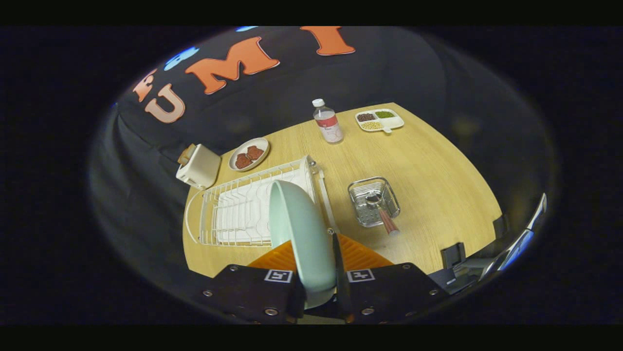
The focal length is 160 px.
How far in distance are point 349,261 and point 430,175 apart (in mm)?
362

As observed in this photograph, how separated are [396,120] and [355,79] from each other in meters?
0.301

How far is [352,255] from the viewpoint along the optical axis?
98 millimetres

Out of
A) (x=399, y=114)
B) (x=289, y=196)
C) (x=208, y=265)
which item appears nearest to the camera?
(x=289, y=196)

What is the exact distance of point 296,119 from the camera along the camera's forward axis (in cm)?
70.1

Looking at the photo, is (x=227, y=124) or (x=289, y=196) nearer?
(x=289, y=196)

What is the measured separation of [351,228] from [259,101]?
68.2cm

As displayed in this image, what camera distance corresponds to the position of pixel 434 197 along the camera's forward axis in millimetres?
287

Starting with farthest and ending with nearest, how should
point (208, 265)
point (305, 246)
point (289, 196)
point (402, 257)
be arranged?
point (208, 265)
point (402, 257)
point (289, 196)
point (305, 246)

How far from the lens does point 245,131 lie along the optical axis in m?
0.713

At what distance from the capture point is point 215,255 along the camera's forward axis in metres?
0.371

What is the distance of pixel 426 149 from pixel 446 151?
71 mm

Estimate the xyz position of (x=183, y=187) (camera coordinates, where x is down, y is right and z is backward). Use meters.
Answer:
(0.070, -0.870, -0.750)

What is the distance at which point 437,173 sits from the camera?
314 millimetres

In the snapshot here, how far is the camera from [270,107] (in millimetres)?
633

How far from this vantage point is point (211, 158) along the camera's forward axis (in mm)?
624

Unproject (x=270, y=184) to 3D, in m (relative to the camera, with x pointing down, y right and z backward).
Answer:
(0.019, -0.137, -0.463)

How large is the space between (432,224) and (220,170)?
79.8 centimetres

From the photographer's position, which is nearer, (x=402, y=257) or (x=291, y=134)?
(x=402, y=257)

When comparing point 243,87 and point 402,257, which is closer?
point 402,257

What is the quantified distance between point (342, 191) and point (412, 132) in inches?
12.89

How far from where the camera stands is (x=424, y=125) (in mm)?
421

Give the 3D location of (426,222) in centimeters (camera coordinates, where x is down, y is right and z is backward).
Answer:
(10.8, 24.1, -26.5)
